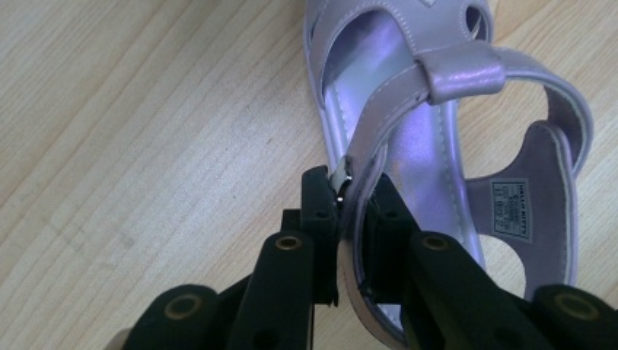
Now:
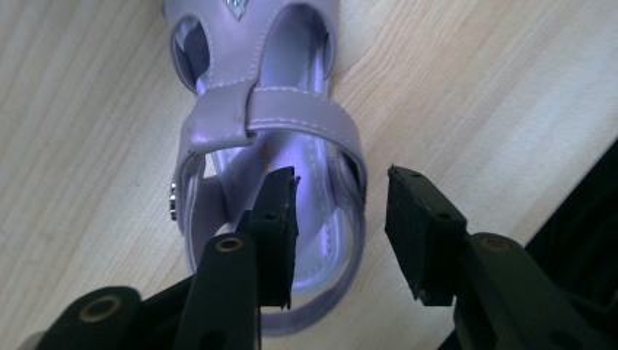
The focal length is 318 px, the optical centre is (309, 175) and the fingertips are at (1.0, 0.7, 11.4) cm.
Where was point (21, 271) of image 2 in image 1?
[94, 273]
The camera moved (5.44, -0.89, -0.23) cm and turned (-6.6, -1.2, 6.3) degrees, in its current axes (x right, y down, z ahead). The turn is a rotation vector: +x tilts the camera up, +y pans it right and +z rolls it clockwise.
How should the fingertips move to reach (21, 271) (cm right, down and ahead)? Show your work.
Match in image 1: (94, 273)
Lens distortion: small
With the camera's turn undone = (94, 273) rotated by (6.6, 1.2, -6.3) degrees = (120, 255)
Parallax in x = 120 − 21 = 99 px
Pixels from centre = 120 − 309 = -189 px
Depth = (focal length × move right − pixels from centre × move ahead) ÷ parallax = (318 × 5.44 − (-189) × (-0.23)) ÷ 99 = (1729.92 − 43.47) ÷ 99 = 1686.45 ÷ 99 = 17.0 cm
Right of the camera ≈ -15.6 cm
Down from the camera ≈ 5.3 cm
From the fingertips = (right, down, depth) − fingertips = (-15.6, 5.3, 17.0) − (1.0, 0.7, 11.4) = (-16.6, 4.6, 5.6) cm
Between the fingers? no
